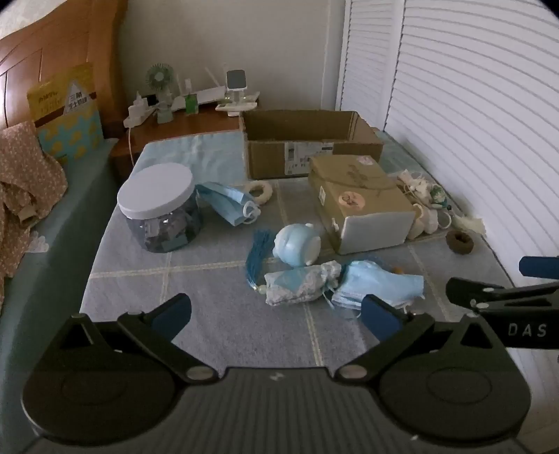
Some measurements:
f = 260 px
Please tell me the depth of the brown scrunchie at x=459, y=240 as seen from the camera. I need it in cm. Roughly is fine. approximately 29 centimetres
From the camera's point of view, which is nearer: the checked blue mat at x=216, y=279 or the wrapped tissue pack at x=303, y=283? the wrapped tissue pack
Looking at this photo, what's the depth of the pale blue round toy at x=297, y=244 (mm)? approximately 255 millimetres
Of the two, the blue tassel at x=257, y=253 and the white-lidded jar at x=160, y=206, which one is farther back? the blue tassel
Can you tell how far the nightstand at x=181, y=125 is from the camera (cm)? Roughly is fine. approximately 72 centimetres
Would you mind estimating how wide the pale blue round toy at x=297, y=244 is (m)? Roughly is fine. approximately 0.05 metres
